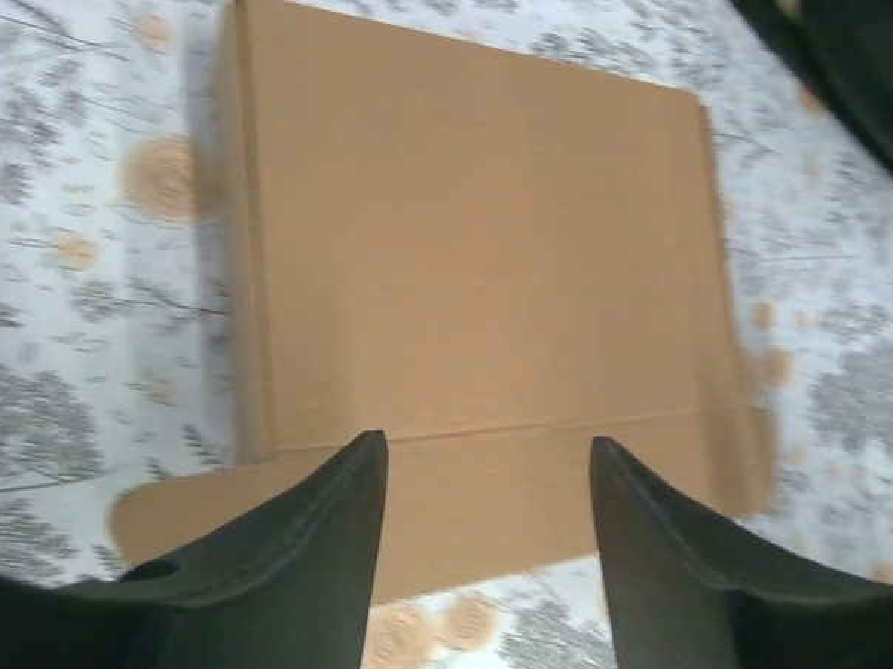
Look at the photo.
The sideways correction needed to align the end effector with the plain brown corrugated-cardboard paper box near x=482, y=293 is 0.6 cm left.
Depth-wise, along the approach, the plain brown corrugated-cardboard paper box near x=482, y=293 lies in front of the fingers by 12.4 cm.
